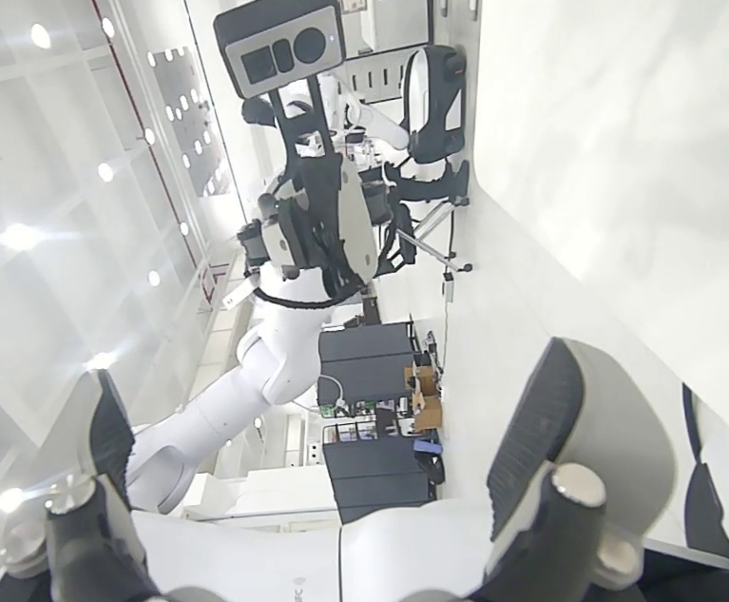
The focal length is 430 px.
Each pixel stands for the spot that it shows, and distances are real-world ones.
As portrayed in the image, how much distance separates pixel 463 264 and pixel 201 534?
316.7 centimetres

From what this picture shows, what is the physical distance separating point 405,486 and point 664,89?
505.5cm

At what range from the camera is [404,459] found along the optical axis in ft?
15.594

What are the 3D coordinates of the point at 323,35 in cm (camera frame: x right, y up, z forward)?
(-2.4, 14.2, 24.1)

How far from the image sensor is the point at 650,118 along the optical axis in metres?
0.317

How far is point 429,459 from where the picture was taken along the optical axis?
4.787m

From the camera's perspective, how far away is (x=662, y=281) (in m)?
0.315

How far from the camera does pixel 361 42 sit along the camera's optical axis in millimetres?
3050

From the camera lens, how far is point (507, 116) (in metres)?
0.551

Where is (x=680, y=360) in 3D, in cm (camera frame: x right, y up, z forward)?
(20.6, -4.2, 30.4)

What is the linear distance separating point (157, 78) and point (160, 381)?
4.417 meters

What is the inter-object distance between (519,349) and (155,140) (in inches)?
244.54

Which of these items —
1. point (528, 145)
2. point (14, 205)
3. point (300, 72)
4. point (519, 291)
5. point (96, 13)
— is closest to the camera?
point (300, 72)

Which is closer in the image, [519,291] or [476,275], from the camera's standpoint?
[519,291]

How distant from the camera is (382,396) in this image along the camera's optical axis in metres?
4.800

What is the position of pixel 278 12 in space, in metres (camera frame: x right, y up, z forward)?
(-0.047, 0.149, 0.231)

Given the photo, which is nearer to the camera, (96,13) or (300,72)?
(300,72)

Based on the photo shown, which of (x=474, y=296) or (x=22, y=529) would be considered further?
(x=474, y=296)

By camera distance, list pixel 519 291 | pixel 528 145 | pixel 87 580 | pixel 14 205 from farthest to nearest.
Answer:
pixel 14 205 > pixel 519 291 > pixel 528 145 > pixel 87 580

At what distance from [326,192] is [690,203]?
0.726ft

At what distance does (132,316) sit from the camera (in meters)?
5.446

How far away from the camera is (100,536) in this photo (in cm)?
6.7

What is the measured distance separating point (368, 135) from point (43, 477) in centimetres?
320.7
